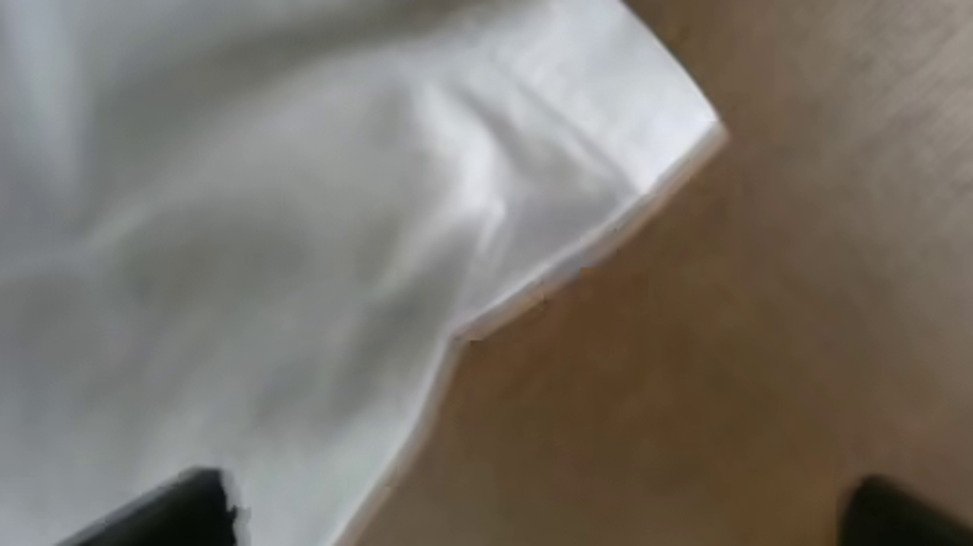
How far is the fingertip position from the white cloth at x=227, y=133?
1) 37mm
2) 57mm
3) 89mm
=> 3
